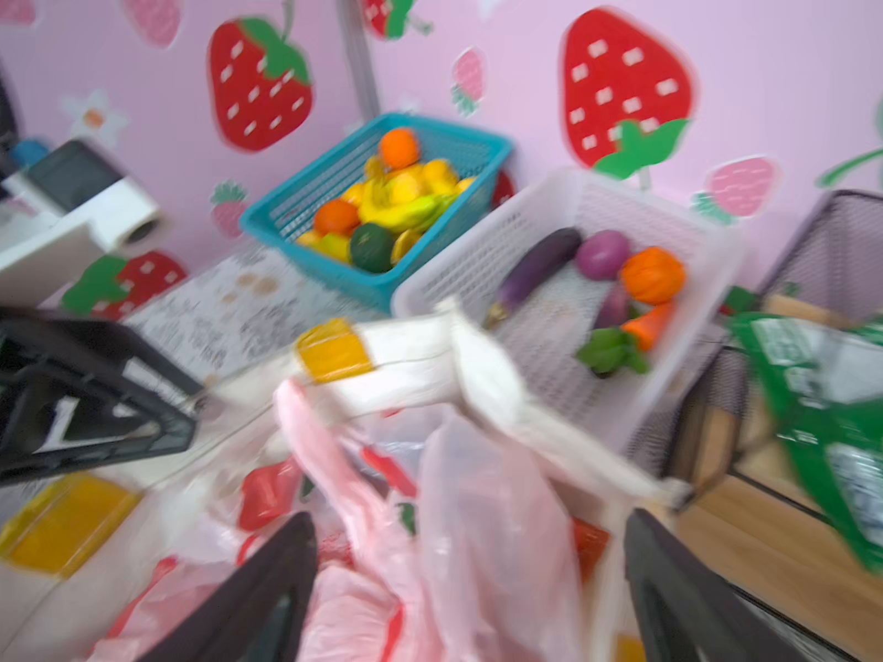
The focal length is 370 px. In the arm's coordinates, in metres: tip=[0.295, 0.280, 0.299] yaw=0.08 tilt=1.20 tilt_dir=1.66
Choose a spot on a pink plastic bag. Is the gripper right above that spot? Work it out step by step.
Pink plastic bag: pixel (383, 545)
Going straight down, the gripper lands at: (475, 631)
Error right in the picture ≈ -0.047 m
Error up in the picture ≈ 0.023 m
Picture right, in the arm's axes = (cos(yaw), sin(yaw)) = (cos(0.08), sin(0.08)) = (0.997, 0.080)
Picture up, in the arm's axes = (-sin(yaw), cos(yaw)) = (-0.080, 0.997)
Move = error right * picture right + error up * picture up = -0.047 * (0.997, 0.080) + 0.023 * (-0.080, 0.997) = (-0.049, 0.019) m
New position = tip + move = (0.295, 0.280) + (-0.049, 0.019) = (0.246, 0.299) m
Length of the move = sqrt((-0.049)^2 + 0.019^2) = 0.053 m
Lined up (within 0.02 m)? 0.053 >= 0.02, so no
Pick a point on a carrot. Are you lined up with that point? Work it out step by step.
Carrot: pixel (644, 327)
Going straight down, the gripper lands at: (475, 631)
Error right in the picture ≈ 0.189 m
Error up in the picture ≈ 0.239 m
Picture right, in the arm's axes = (cos(yaw), sin(yaw)) = (cos(0.08), sin(0.08)) = (0.997, 0.080)
Picture up, in the arm's axes = (-sin(yaw), cos(yaw)) = (-0.080, 0.997)
Move = error right * picture right + error up * picture up = 0.189 * (0.997, 0.080) + 0.239 * (-0.080, 0.997) = (0.169, 0.253) m
New position = tip + move = (0.295, 0.280) + (0.169, 0.253) = (0.464, 0.533) m
Length of the move = sqrt(0.169^2 + 0.253^2) = 0.304 m
Lined up (within 0.02 m)? 0.304 >= 0.02, so no
